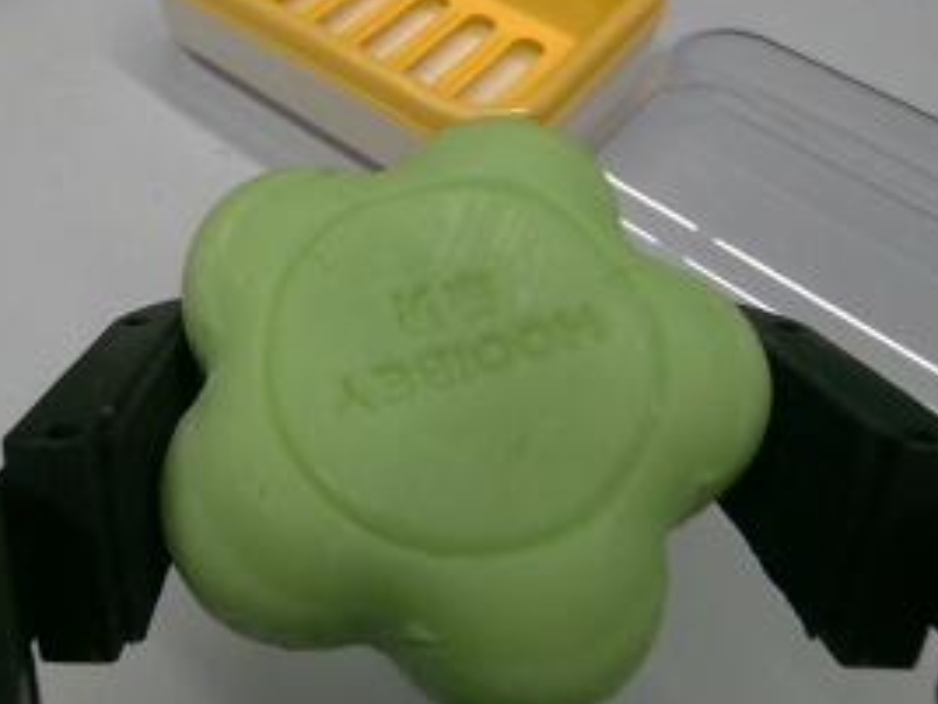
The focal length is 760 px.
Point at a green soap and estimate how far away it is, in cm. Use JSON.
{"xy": [481, 408], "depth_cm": 6.7}
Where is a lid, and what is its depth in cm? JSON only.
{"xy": [866, 222], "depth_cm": 20.1}
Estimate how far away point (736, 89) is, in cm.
22.7
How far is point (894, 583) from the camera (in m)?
0.07
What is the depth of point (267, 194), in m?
0.08
